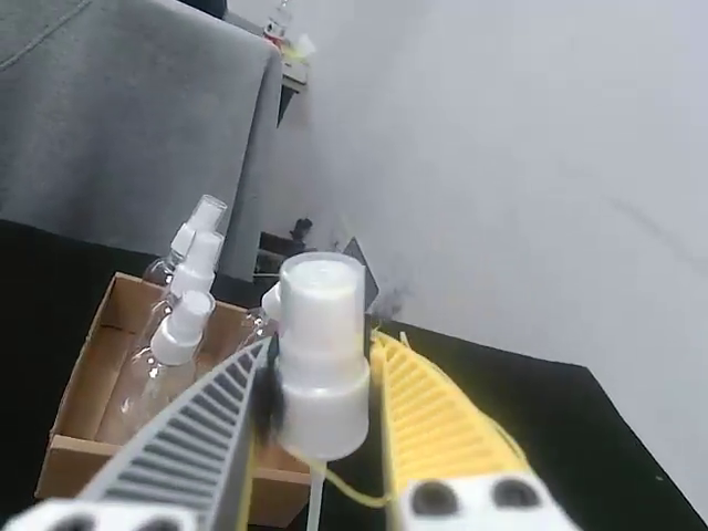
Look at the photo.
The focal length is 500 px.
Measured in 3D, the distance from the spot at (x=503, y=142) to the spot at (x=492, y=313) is 40 centimeters.
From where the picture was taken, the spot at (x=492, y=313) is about 108 centimeters away.
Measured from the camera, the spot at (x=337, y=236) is 175 centimeters away.
